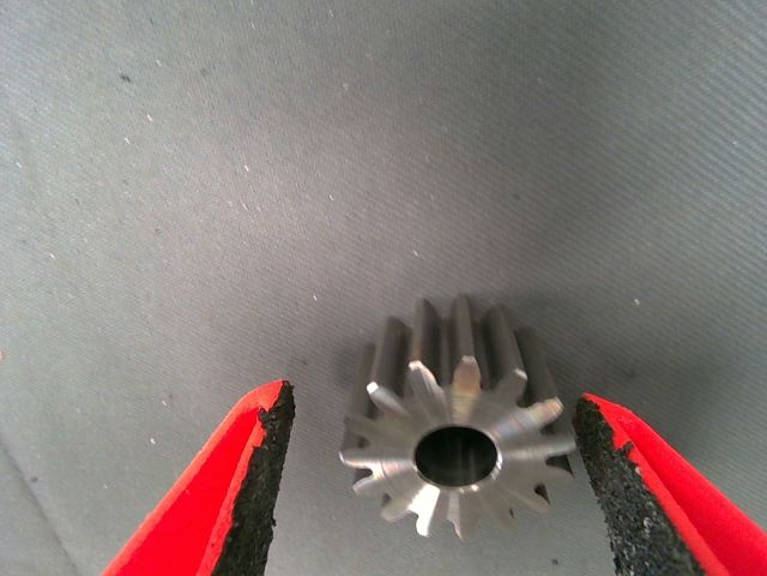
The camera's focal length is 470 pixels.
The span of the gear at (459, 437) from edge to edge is 3.9 centimeters.
